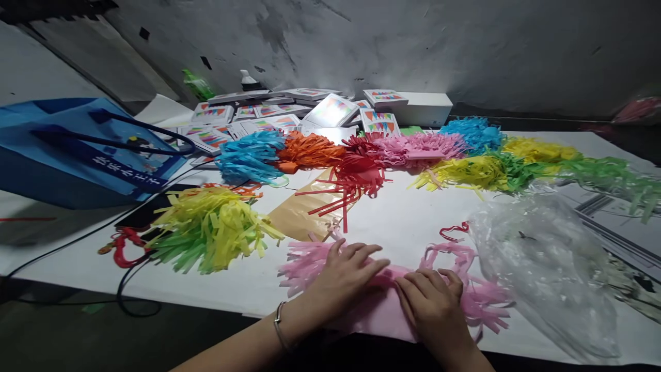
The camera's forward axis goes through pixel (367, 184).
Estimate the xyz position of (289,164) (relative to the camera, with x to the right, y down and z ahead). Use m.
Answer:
(-0.254, -0.086, 0.529)

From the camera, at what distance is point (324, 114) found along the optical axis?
0.677 m

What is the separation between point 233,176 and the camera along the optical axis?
0.477 m

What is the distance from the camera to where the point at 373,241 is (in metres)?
0.357

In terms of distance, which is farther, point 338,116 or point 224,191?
point 338,116

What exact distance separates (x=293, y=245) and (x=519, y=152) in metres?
0.826

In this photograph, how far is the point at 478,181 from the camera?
49.7 centimetres

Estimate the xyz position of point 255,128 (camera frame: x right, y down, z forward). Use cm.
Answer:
(-42.8, -28.5, 61.9)

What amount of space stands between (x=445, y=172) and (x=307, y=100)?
688mm

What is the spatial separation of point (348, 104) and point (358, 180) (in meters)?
0.490

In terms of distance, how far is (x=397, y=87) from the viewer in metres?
0.848

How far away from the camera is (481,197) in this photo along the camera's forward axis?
0.456 m

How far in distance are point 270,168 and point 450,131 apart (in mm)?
685

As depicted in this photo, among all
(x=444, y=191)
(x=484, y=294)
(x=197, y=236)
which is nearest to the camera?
(x=484, y=294)

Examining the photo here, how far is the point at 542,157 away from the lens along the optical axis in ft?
1.815

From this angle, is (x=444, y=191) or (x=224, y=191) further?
(x=444, y=191)

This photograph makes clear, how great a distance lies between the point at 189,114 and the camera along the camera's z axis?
77.4 centimetres

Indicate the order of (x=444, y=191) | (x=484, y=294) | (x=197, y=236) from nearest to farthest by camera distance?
(x=484, y=294), (x=197, y=236), (x=444, y=191)

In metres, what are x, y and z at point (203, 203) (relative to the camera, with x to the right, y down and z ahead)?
(-0.344, 0.051, 0.340)

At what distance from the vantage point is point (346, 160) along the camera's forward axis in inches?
19.80

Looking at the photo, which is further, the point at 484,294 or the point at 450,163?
the point at 450,163

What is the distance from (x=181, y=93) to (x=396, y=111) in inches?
52.32

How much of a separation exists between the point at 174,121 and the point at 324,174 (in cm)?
84.5
